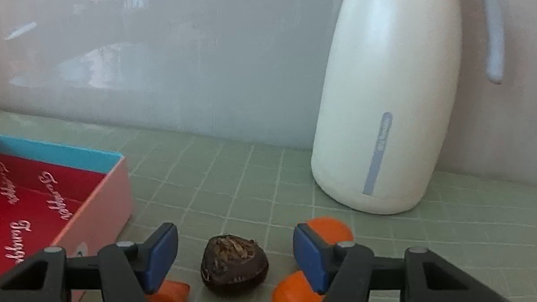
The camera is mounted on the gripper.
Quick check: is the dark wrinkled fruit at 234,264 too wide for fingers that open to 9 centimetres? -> no
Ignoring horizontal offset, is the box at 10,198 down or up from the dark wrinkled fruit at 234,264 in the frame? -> up
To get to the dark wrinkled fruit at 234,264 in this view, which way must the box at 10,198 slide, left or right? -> right
